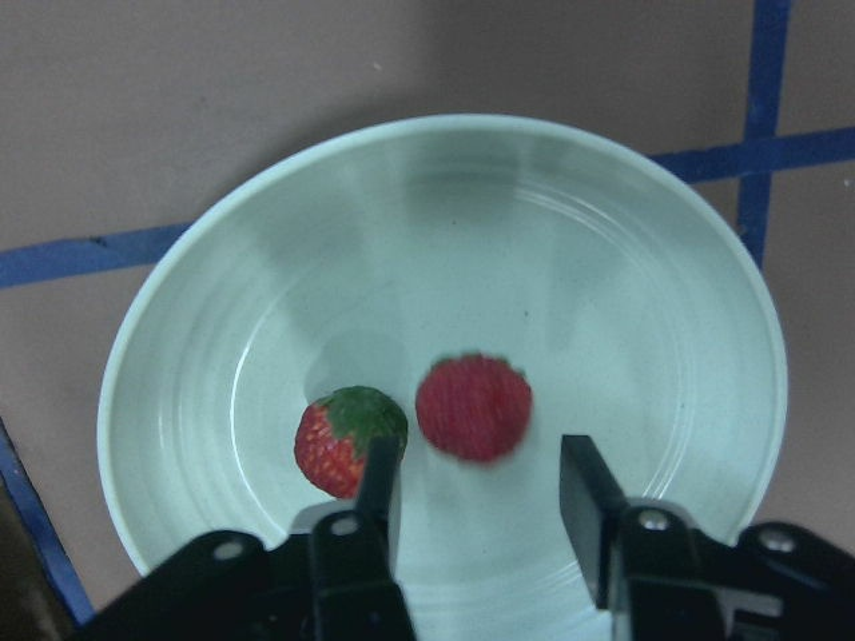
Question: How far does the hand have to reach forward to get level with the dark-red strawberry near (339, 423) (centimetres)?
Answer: 1.1 centimetres

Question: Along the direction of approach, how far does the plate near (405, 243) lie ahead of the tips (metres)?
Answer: 0.025 metres

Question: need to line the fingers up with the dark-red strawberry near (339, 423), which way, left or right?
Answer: left

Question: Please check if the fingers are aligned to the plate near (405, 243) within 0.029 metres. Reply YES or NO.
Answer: NO

